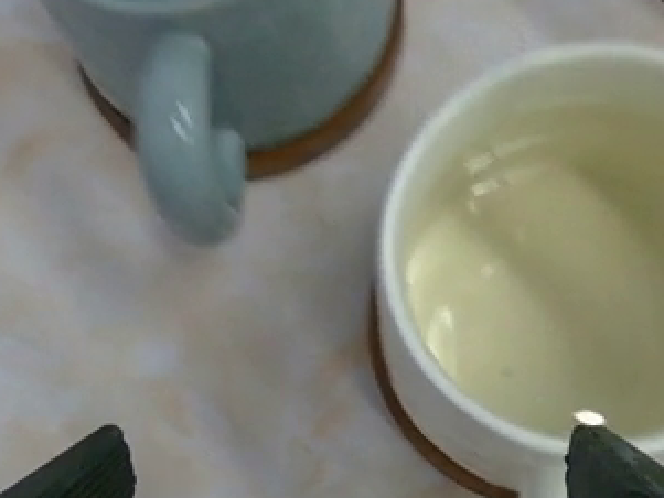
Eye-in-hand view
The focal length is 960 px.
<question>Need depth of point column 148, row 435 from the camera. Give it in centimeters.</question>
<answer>29.3 cm</answer>
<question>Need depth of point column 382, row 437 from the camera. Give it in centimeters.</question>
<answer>28.4 cm</answer>
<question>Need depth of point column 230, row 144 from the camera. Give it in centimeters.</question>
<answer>28.3 cm</answer>
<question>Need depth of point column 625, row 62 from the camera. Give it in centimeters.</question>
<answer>20.8 cm</answer>
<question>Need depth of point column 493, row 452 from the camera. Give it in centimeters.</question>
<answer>20.3 cm</answer>
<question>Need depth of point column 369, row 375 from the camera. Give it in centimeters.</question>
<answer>29.0 cm</answer>
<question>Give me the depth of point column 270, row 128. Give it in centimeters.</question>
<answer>29.1 cm</answer>
